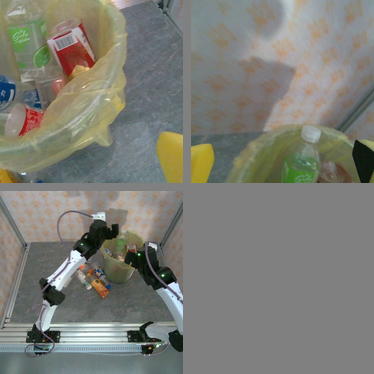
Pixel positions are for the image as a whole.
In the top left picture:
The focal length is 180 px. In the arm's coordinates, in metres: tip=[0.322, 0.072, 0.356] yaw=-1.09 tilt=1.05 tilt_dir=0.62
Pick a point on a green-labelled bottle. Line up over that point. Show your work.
Green-labelled bottle: at (26, 41)
Where the gripper would land: (104, 176)
Offset right in the picture: about -0.094 m
Offset up in the picture: about 0.181 m
Picture right, in the arm's axes = (cos(yaw), sin(yaw)) = (cos(-1.09), sin(-1.09)) = (0.462, -0.887)
Picture up, in the arm's axes = (-sin(yaw), cos(yaw)) = (0.887, 0.462)
Move = offset right * picture right + offset up * picture up = -0.094 * (0.462, -0.887) + 0.181 * (0.887, 0.462) = (0.117, 0.167) m
New position = tip + move = (0.322, 0.072) + (0.117, 0.167) = (0.439, 0.239) m
Length of the move = sqrt(0.117^2 + 0.167^2) = 0.204 m
Already lined up (within 0.02 m)? 0.204 >= 0.02, so no
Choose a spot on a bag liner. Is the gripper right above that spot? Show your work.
Bag liner: at (102, 101)
Where the gripper would land: (104, 176)
Offset right in the picture: about 0.018 m
Offset up in the picture: about 0.047 m
Picture right, in the arm's axes = (cos(yaw), sin(yaw)) = (cos(-1.09), sin(-1.09)) = (0.462, -0.887)
Picture up, in the arm's axes = (-sin(yaw), cos(yaw)) = (0.887, 0.462)
Move = offset right * picture right + offset up * picture up = 0.018 * (0.462, -0.887) + 0.047 * (0.887, 0.462) = (0.050, 0.006) m
New position = tip + move = (0.322, 0.072) + (0.050, 0.006) = (0.372, 0.078) m
Length of the move = sqrt(0.050^2 + 0.006^2) = 0.050 m
Lined up (within 0.02 m)? 0.050 >= 0.02, so no
